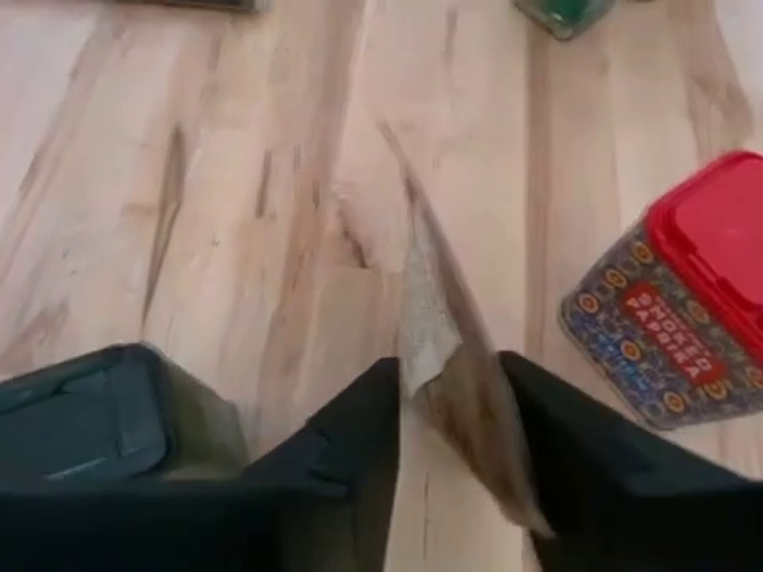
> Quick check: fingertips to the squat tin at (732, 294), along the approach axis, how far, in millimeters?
approx. 28 mm
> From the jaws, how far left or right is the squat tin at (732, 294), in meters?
right 0.076 m
